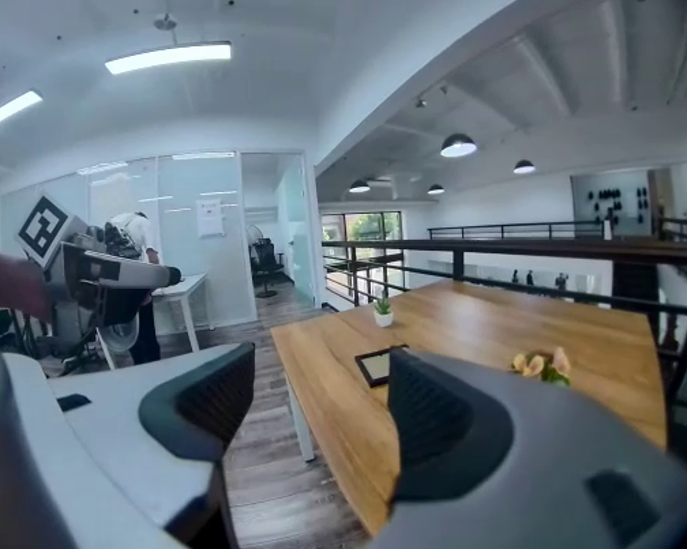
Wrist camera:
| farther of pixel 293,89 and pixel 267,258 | Pixel 267,258 |
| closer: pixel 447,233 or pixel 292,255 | Pixel 292,255 |
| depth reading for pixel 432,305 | 0.8 m |
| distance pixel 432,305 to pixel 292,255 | 3.1 m |
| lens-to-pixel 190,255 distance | 2.1 m |
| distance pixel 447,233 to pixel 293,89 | 6.0 m |
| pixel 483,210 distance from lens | 5.3 m |
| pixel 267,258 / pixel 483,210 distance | 6.0 m |
